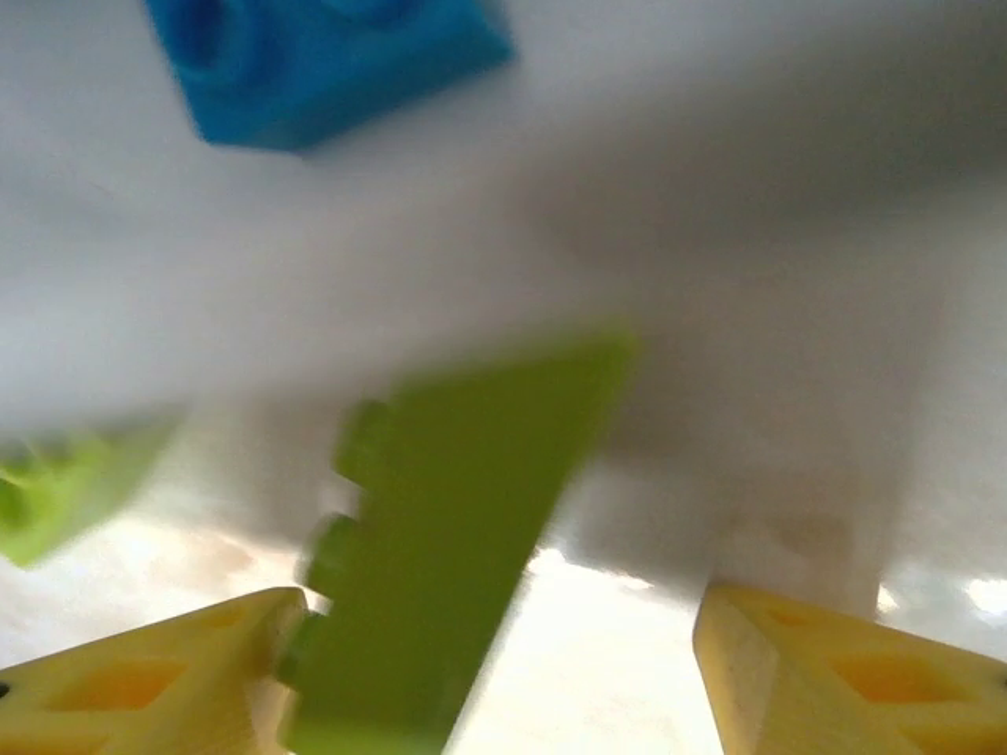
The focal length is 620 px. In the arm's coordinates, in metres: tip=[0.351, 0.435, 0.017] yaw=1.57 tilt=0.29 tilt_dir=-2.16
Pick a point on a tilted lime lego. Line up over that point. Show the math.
Tilted lime lego: pixel (457, 535)
Where the gripper would land: (507, 618)
Offset right in the image ≈ -0.003 m
Offset up in the image ≈ 0.023 m
Image right, in the arm's axes = (cos(yaw), sin(yaw)) = (cos(1.57), sin(1.57)) = (0.001, 1.000)
Image up, in the arm's axes = (-sin(yaw), cos(yaw)) = (-1.000, 0.001)
Move = offset right * image right + offset up * image up = -0.003 * (0.001, 1.000) + 0.023 * (-1.000, 0.001) = (-0.023, -0.003) m
Target = tip + move = (0.351, 0.435) + (-0.023, -0.003) = (0.328, 0.432) m
Length of the move = sqrt((-0.023)^2 + (-0.003)^2) = 0.023 m
Lined up to begin with (within 0.02 m)? 0.023 >= 0.02, so no
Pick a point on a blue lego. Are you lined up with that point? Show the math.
Blue lego: pixel (323, 63)
Where the gripper would land: (507, 618)
Offset right in the image ≈ -0.015 m
Offset up in the image ≈ 0.074 m
Image right, in the arm's axes = (cos(yaw), sin(yaw)) = (cos(1.57), sin(1.57)) = (0.001, 1.000)
Image up, in the arm's axes = (-sin(yaw), cos(yaw)) = (-1.000, 0.001)
Move = offset right * image right + offset up * image up = -0.015 * (0.001, 1.000) + 0.074 * (-1.000, 0.001) = (-0.074, -0.015) m
Target = tip + move = (0.351, 0.435) + (-0.074, -0.015) = (0.277, 0.420) m
Length of the move = sqrt((-0.074)^2 + (-0.015)^2) = 0.076 m
Lined up (within 0.02 m)? 0.076 >= 0.02, so no
